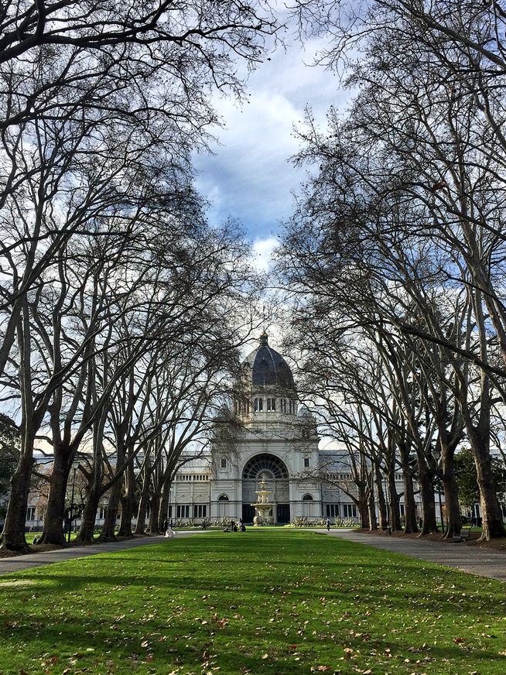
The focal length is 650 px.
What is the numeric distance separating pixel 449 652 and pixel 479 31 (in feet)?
36.2

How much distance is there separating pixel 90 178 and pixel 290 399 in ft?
77.0

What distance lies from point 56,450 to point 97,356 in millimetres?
8768

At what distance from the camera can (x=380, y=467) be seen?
136 ft

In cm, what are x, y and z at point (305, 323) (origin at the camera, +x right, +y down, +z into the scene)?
(219, -57, 2744)

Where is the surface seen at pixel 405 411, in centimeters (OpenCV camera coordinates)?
(712, 344, 3049)

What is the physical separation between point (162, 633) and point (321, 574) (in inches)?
319

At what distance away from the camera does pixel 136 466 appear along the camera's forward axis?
57.3m

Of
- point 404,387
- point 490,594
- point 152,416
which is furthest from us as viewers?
point 152,416

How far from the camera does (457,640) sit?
7436mm

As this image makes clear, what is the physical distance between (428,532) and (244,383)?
1231cm

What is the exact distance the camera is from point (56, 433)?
2733cm

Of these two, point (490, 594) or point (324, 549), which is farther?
point (324, 549)

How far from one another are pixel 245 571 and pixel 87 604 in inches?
253

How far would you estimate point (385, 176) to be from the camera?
16658 mm

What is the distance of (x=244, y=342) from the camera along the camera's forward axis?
29.7m

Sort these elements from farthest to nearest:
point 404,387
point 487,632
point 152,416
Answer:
point 152,416 → point 404,387 → point 487,632

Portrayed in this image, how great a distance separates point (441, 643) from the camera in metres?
7.31

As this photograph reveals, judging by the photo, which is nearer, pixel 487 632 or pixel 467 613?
pixel 487 632

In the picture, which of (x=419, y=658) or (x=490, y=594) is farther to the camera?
(x=490, y=594)

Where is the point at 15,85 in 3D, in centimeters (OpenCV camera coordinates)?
(-517, -549, 1413)

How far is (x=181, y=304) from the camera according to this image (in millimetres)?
26308

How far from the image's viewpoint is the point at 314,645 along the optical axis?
723cm
